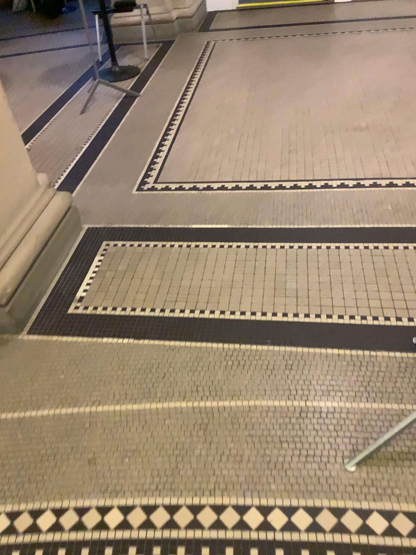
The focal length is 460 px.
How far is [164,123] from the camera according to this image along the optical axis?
10.7 ft

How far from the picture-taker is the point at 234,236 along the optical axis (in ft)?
7.05

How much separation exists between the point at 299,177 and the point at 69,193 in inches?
50.6

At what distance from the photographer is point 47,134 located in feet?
10.9

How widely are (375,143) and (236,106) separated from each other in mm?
1125

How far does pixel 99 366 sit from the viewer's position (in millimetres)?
1630

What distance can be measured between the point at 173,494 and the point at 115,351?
59 cm

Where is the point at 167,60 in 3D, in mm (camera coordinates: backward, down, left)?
(-4551, -2092, 399)

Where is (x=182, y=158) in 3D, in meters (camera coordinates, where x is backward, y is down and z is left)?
(-2.81, -0.69, 0.15)

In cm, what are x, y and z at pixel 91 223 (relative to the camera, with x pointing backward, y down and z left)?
(-236, -25, 60)

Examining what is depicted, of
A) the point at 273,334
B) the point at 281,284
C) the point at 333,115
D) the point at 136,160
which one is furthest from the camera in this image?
the point at 333,115

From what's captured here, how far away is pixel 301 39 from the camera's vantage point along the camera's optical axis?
464 cm

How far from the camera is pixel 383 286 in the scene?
1.79m

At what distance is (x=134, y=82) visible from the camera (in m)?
4.10

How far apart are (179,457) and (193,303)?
2.11ft

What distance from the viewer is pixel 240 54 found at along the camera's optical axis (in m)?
4.45

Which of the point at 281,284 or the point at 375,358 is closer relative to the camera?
the point at 375,358

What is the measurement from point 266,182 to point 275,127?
71 cm

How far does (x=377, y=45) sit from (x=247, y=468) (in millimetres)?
4129

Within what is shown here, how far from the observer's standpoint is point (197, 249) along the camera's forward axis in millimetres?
2102

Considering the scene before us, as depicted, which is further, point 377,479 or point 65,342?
point 65,342

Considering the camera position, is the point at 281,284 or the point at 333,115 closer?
the point at 281,284

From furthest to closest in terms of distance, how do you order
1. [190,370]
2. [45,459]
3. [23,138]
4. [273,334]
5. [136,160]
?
[23,138]
[136,160]
[273,334]
[190,370]
[45,459]
